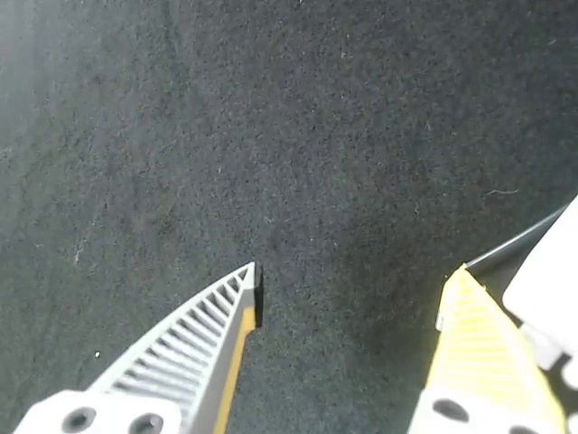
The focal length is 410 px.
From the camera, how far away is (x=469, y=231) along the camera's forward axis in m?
0.14

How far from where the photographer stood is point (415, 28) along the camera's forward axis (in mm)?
162

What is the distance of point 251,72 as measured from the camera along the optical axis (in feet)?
0.62

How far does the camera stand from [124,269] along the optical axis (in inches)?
7.80

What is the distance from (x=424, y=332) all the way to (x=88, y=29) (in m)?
0.24

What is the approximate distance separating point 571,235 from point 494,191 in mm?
32

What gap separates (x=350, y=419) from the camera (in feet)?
0.47

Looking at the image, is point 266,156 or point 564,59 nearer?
point 564,59

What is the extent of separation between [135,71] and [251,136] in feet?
0.28

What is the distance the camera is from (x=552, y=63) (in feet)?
0.46

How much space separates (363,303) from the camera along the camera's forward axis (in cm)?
14.9

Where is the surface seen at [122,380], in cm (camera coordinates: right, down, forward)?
(-3.1, 3.3, 8.2)

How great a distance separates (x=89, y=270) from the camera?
20.7 centimetres

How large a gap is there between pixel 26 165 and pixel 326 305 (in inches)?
7.88

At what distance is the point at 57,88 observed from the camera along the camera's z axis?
0.808ft

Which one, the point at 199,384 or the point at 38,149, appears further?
the point at 38,149

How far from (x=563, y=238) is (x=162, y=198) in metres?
0.16

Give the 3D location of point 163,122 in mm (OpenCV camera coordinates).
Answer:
(-59, -45, 206)

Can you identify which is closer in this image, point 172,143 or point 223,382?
point 223,382

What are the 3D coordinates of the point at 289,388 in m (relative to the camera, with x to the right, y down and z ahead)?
(0.004, 0.066, 0.154)

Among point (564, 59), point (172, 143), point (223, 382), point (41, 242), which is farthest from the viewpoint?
point (41, 242)

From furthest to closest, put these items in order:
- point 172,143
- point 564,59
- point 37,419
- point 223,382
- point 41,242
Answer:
point 41,242 → point 172,143 → point 564,59 → point 223,382 → point 37,419

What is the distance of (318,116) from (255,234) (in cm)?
5.6
